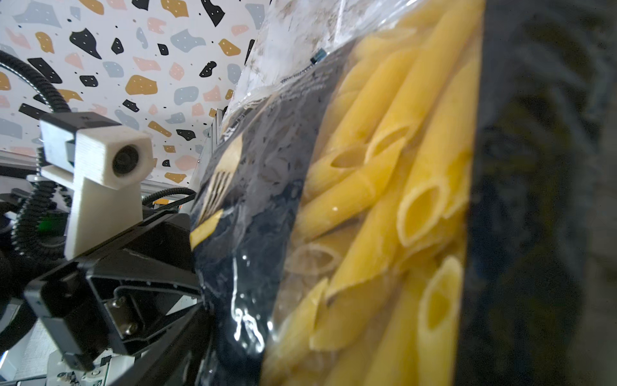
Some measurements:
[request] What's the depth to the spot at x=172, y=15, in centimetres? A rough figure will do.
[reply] Looks like 38 cm.
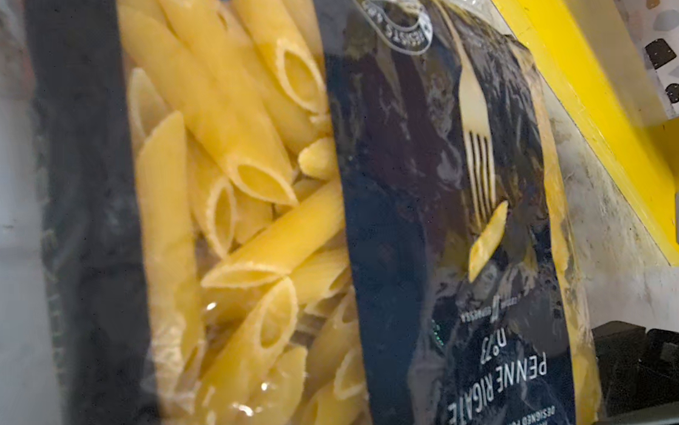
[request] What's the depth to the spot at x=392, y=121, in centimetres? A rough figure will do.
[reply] Looks like 10 cm.
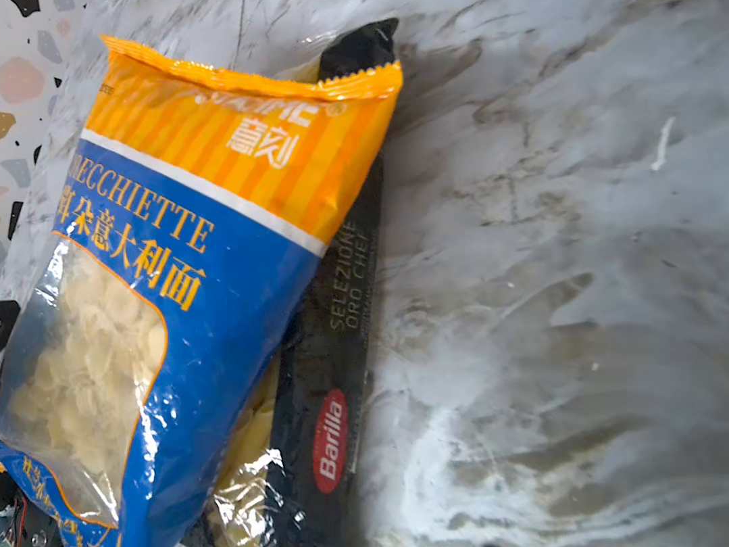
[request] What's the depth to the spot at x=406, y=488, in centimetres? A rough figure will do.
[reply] Looks like 20 cm.
